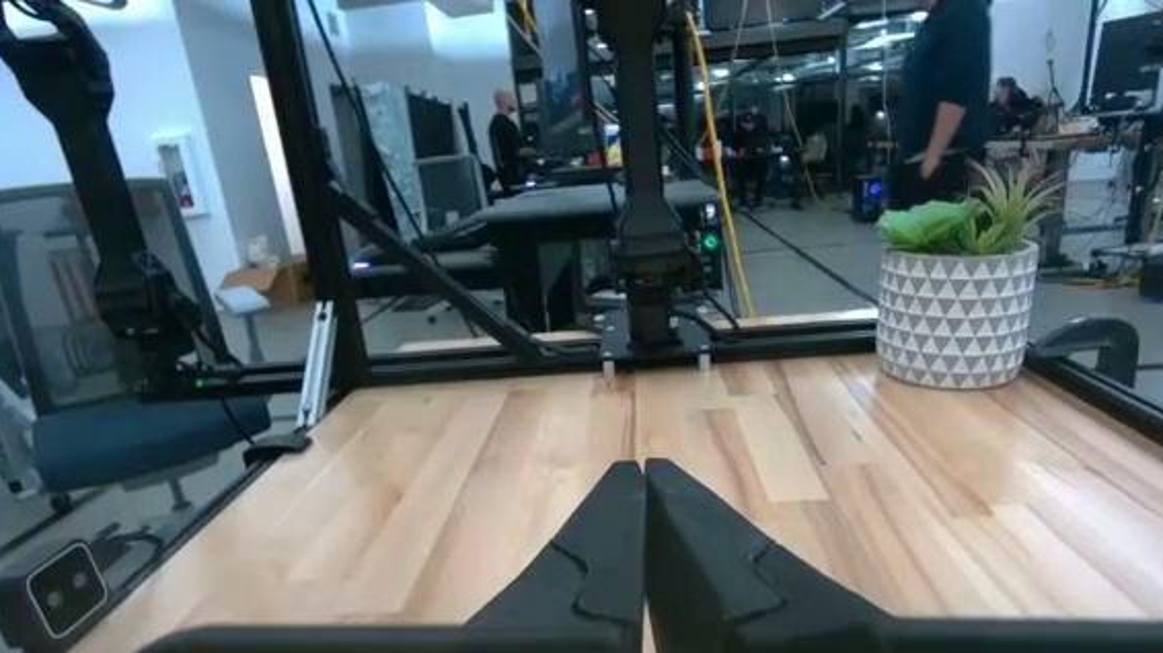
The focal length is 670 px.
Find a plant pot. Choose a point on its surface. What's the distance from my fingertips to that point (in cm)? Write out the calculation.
Where the fingertips would meet: at (644, 487), depth ≈ 10.9 cm
Plant pot: at (952, 298), depth ≈ 59.3 cm
Ahead = object depth - fingertip depth = 59.3 - 10.9 = 48.4 cm
Right of the fingertips ≈ 32.4 cm
Down from the fingertips ≈ -8.7 cm
Total distance = sqrt(ahead^2 + right^2 + down^2) = sqrt(48.4^2 + 32.4^2 + (-8.7)^2) = 58.9 cm
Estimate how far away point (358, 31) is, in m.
5.346
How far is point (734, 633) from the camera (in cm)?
6.1
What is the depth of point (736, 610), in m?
0.061
